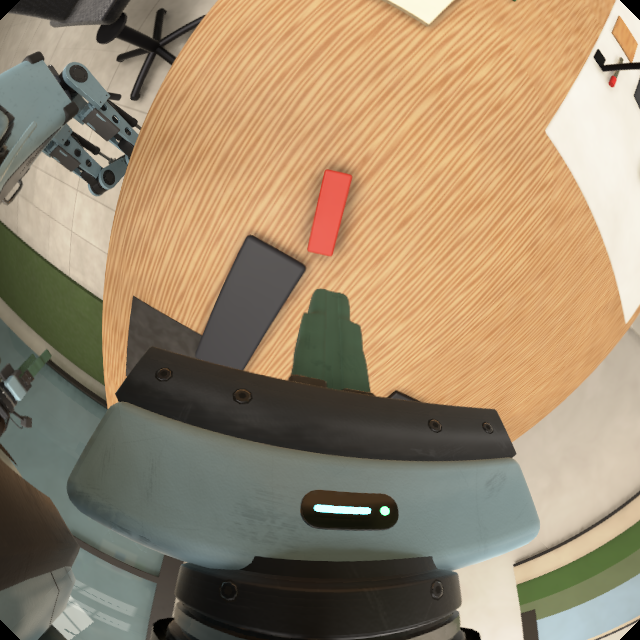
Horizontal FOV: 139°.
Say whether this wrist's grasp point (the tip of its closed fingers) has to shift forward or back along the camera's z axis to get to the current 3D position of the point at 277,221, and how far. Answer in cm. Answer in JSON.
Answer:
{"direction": "forward", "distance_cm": 33.7}

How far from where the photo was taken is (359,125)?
382 millimetres

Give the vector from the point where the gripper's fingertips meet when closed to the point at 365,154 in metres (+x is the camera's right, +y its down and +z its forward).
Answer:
(0.079, -0.294, 0.260)

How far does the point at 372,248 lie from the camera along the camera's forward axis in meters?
0.512

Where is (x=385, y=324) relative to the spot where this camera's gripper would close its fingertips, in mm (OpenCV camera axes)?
(150, 19, 457)

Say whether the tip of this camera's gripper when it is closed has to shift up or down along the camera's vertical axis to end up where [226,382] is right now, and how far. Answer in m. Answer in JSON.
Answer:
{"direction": "down", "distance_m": 0.023}

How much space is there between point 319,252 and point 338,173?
0.499 ft

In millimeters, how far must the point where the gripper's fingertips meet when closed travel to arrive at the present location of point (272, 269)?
393

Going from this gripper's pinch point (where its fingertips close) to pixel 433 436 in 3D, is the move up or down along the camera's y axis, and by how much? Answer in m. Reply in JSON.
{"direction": "down", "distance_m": 0.038}

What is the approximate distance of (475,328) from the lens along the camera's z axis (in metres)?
0.606

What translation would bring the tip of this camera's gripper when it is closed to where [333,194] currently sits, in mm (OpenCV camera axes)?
(19, -211, 274)

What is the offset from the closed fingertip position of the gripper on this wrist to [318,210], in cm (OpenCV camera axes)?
(-0.7, -18.6, 29.0)

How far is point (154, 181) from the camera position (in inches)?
17.08

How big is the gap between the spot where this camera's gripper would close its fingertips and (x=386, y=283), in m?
0.429

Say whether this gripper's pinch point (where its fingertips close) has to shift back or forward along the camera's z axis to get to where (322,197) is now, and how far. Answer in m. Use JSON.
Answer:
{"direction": "forward", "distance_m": 0.277}

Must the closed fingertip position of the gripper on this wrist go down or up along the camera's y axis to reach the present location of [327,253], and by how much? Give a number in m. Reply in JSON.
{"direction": "up", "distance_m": 0.117}

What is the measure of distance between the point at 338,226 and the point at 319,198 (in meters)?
0.062

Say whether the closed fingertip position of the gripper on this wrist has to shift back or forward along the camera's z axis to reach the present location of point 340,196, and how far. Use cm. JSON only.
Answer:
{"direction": "forward", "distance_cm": 27.5}

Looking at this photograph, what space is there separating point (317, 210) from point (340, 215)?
4.2cm

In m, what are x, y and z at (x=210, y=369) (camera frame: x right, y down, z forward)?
(-0.028, 0.012, 0.062)
